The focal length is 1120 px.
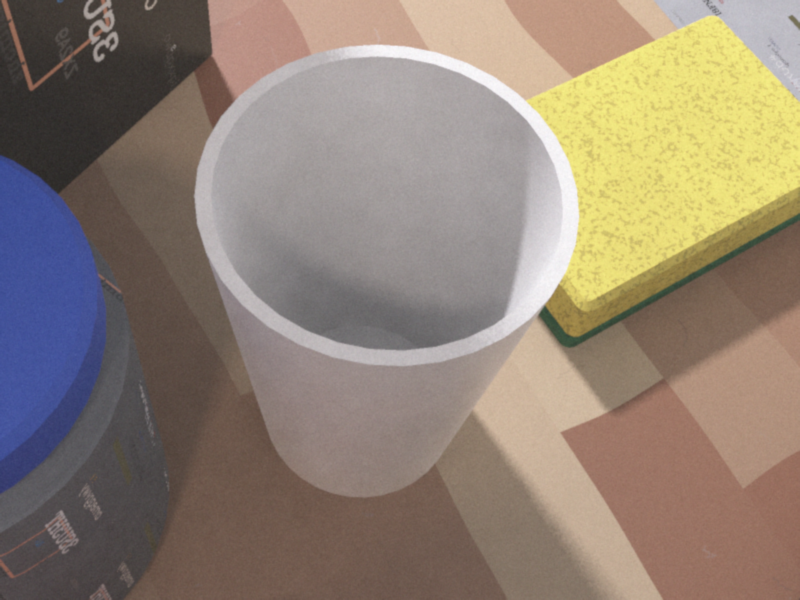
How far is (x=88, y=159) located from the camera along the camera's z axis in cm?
32.6

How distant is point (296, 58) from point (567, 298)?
0.406 ft

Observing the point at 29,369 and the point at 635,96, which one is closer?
the point at 29,369

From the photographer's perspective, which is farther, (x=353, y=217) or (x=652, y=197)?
(x=652, y=197)

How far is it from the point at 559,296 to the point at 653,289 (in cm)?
3.0

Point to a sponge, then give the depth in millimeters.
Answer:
[668, 171], 316 millimeters

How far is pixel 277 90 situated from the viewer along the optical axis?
0.730 ft

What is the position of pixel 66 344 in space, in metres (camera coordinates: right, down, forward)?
(-0.055, 0.007, 0.186)

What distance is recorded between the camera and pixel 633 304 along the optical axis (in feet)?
1.023

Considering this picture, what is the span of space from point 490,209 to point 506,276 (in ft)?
0.050

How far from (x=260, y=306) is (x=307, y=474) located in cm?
9.4

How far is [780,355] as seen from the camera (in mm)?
319

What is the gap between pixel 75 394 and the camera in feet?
0.617

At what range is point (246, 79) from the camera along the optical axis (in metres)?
0.350

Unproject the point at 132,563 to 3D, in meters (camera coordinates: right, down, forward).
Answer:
(-0.061, 0.060, 0.255)

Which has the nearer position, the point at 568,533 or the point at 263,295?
the point at 263,295

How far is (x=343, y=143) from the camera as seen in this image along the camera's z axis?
0.808 feet

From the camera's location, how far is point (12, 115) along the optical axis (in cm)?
28.4
